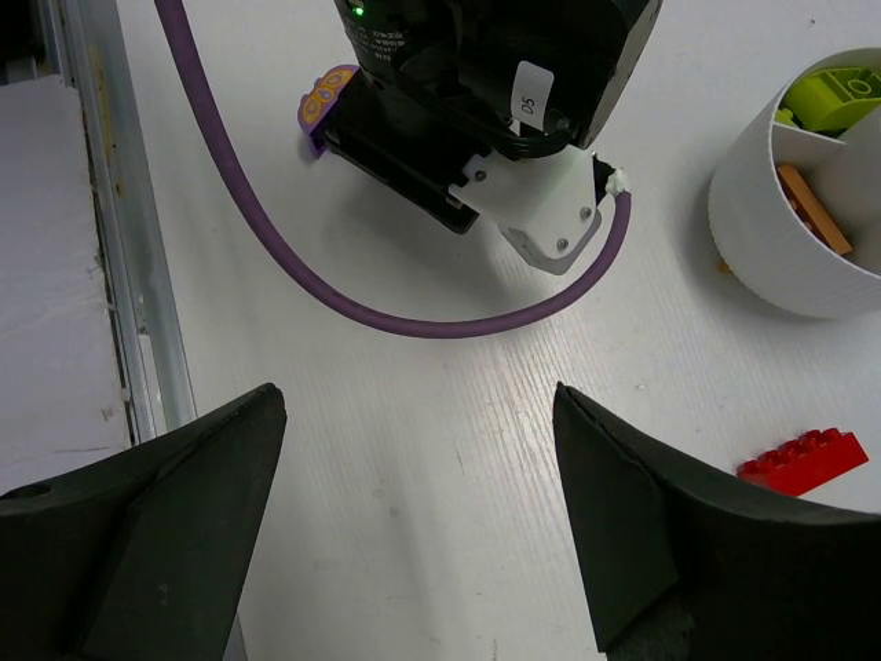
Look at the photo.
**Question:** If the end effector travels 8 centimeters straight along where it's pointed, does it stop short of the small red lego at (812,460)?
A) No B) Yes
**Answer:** A)

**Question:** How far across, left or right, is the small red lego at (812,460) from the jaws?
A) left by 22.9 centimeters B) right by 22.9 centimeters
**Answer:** B)

